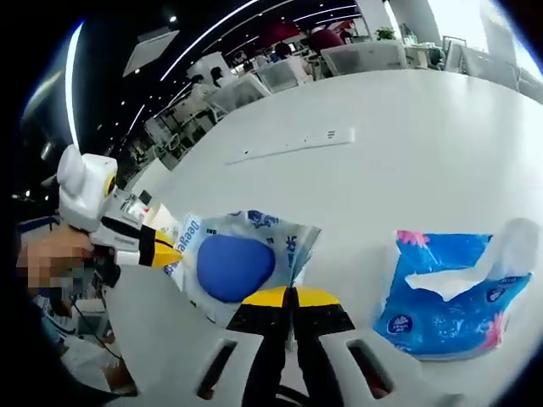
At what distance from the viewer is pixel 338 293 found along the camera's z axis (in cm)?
15.0

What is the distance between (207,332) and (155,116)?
5.814 metres

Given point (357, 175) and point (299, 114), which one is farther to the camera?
point (299, 114)

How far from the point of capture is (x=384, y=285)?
0.136 meters

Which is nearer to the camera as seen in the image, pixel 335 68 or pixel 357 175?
pixel 357 175

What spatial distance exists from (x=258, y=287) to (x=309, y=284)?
52 millimetres

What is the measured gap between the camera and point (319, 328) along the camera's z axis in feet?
0.207

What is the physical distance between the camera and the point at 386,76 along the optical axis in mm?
489

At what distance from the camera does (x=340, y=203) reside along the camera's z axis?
21.6 centimetres

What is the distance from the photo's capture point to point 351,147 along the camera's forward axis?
0.911 ft

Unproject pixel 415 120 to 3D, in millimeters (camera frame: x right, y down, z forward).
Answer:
(257, -171, 259)

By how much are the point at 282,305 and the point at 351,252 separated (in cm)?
11.2

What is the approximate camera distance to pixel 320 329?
6.2 cm

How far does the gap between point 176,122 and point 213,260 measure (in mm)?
5225

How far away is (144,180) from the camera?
5.040 ft

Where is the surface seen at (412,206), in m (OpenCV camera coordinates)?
(0.145, 0.000, 0.170)

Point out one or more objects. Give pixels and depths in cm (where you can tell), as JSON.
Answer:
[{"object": "bag", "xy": [229, 264], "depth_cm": 19.2}, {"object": "blue tissue pack", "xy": [450, 292]}]

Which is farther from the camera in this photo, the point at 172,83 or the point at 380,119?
the point at 172,83
